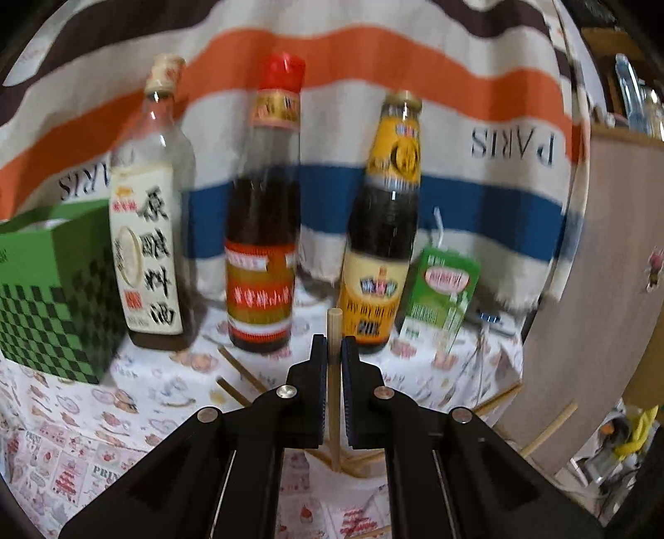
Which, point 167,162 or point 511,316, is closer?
point 167,162

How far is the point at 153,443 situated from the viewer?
19.3 centimetres

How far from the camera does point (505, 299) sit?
21.8 cm

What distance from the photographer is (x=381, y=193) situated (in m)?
0.193

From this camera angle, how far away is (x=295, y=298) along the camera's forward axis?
11.92 inches

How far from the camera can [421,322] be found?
0.877 feet

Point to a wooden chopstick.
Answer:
(333, 373)

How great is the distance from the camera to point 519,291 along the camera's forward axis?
0.205 m

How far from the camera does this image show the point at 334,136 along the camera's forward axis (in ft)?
0.639

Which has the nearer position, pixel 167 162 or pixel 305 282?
pixel 167 162

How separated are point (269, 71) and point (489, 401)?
30.6 centimetres

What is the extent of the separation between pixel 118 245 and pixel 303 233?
171 millimetres

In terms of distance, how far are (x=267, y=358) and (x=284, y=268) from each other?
0.280 ft

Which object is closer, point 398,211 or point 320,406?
point 320,406

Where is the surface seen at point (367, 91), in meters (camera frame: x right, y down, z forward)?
(0.031, -0.157, 0.173)

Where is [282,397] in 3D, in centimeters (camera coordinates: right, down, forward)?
(-1.6, 4.0, 7.7)

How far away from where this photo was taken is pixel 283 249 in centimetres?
19.4

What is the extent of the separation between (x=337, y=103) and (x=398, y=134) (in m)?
0.060

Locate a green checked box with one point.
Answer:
[54, 290]
